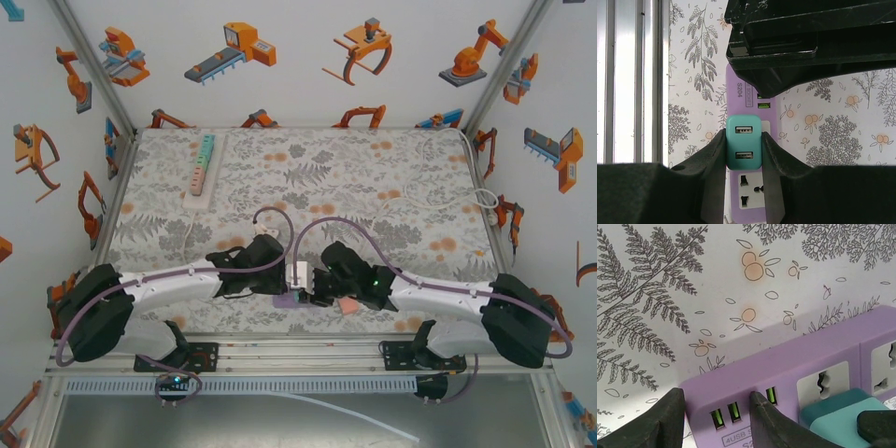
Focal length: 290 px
With respect to the fingers, the plug at (x=837, y=417) is located on the right.
The depth at the plug at (x=837, y=417) is 14.3 centimeters.
